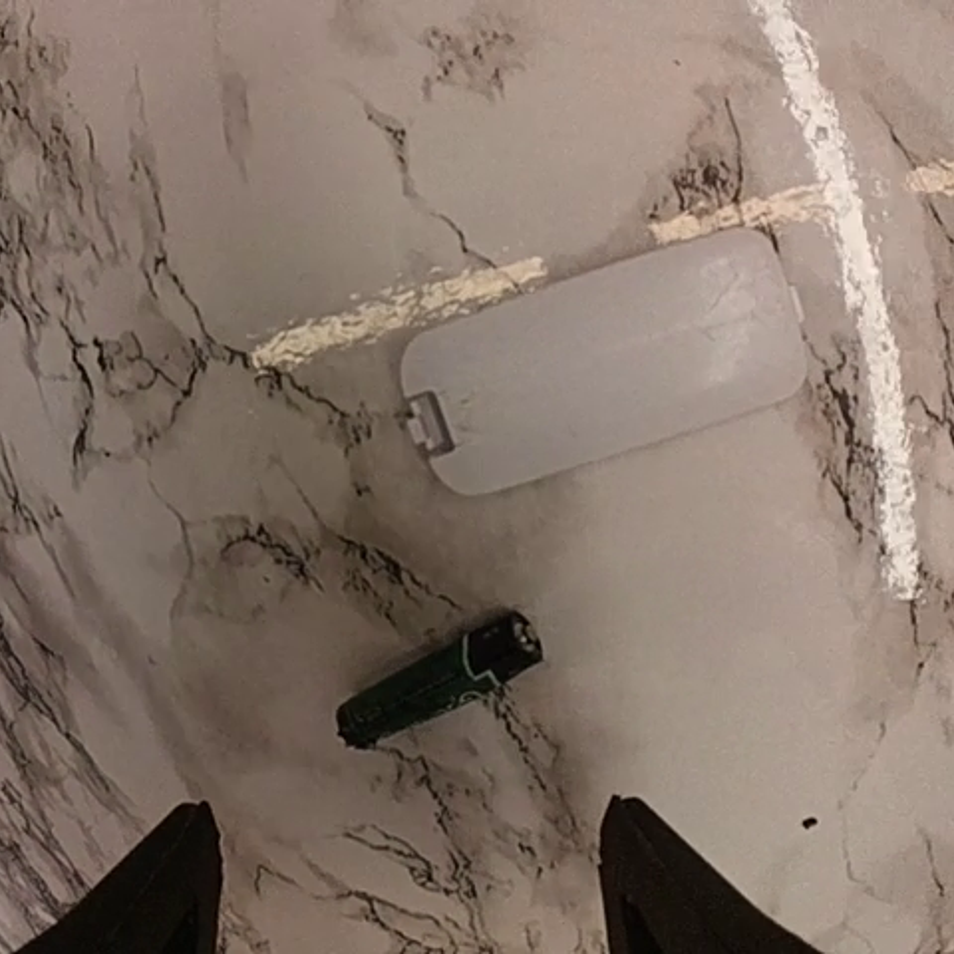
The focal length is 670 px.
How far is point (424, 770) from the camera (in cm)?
13.4
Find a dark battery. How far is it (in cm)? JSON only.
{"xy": [440, 682], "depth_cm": 11.5}
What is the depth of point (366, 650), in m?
0.128
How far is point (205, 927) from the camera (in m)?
0.083
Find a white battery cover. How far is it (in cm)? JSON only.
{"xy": [609, 358], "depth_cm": 9.5}
